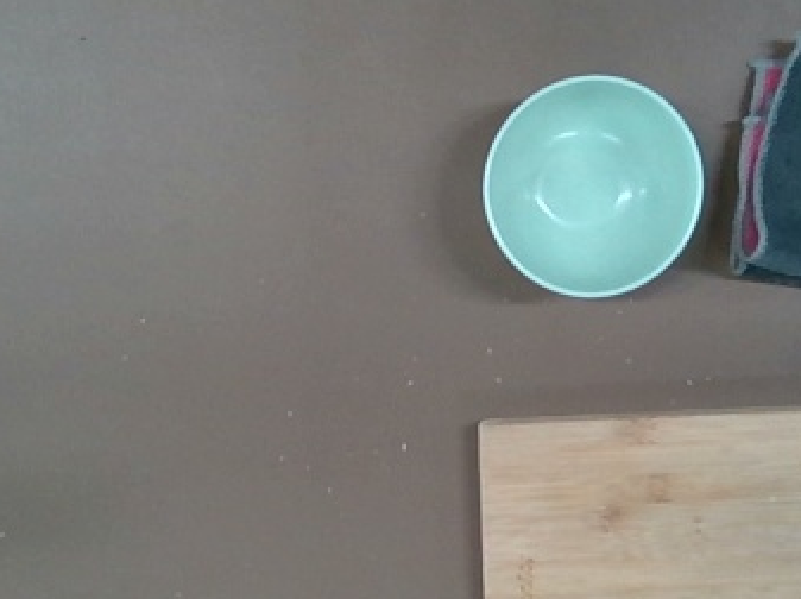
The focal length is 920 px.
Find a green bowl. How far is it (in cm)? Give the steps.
Position in the image: (595, 172)
Edges: (483, 186), (702, 186)
Apparent span = 702 - 483 = 219 px
Actual span ≈ 11.9 cm
Depth = focal length * actual span / apparent span = 920 * 11.9 / 219 = 50.0 cm
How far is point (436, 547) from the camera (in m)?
0.590
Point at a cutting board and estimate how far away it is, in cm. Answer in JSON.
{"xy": [664, 533], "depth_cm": 57.4}
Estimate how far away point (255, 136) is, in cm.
54.9
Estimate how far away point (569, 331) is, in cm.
56.8
